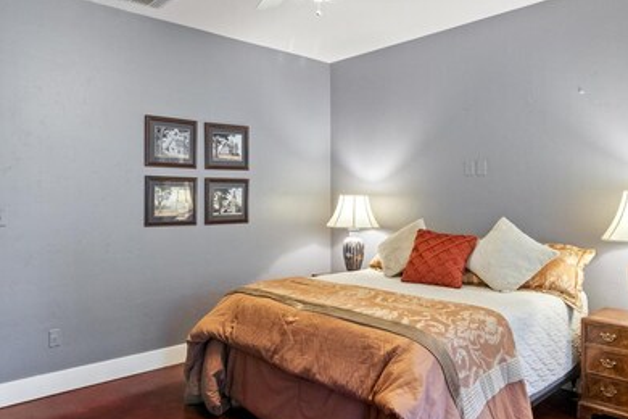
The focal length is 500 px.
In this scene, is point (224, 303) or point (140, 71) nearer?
point (224, 303)

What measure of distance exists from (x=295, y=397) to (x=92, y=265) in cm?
175

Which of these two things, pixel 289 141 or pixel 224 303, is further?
pixel 289 141

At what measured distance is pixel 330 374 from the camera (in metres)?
2.28

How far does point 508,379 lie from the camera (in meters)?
2.39

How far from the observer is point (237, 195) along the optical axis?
4232 mm

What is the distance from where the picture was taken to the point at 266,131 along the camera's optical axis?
176 inches

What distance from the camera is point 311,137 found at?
490 cm

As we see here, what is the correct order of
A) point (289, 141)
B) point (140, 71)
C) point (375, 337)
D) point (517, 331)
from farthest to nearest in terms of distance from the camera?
point (289, 141), point (140, 71), point (517, 331), point (375, 337)

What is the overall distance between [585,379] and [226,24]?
133 inches

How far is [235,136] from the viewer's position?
4.20m

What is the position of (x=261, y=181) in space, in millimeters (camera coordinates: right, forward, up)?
(-486, 4428, 253)

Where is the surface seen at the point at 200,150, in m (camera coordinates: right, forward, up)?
(-0.93, 3.95, 0.48)

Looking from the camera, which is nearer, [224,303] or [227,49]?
[224,303]

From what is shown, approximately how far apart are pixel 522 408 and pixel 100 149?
2966 millimetres

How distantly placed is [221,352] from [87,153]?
5.41 ft

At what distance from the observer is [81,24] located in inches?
128

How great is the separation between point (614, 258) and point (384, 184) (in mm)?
1854

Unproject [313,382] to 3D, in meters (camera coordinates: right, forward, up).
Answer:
(-0.01, 2.46, -0.85)

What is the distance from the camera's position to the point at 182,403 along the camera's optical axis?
3094mm

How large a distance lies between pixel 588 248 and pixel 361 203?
5.66 ft

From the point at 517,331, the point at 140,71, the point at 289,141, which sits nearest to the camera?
the point at 517,331

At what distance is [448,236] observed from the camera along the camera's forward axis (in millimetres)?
3665
